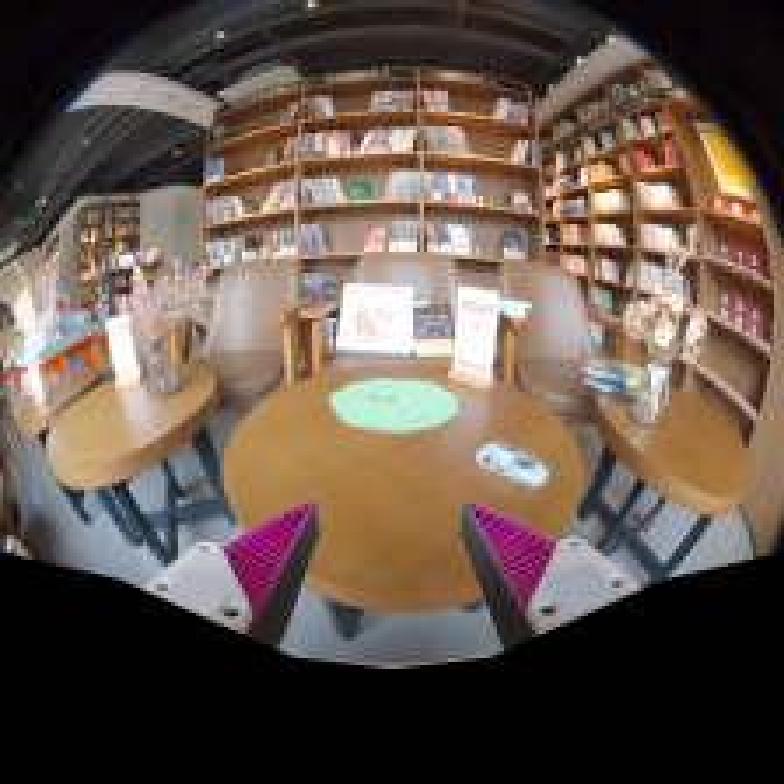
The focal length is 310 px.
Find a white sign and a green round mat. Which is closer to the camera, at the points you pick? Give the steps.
White sign: pixel (376, 323), depth ≈ 122.1 cm
Green round mat: pixel (393, 407), depth ≈ 59.1 cm
Compare the depths: 59.1 < 122.1
Answer: green round mat
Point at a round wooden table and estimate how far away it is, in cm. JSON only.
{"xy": [351, 491], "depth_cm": 38.2}
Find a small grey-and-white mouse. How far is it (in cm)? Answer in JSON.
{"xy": [512, 463], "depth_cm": 40.7}
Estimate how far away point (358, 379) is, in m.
0.712
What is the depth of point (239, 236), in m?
2.113
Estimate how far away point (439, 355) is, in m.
1.162
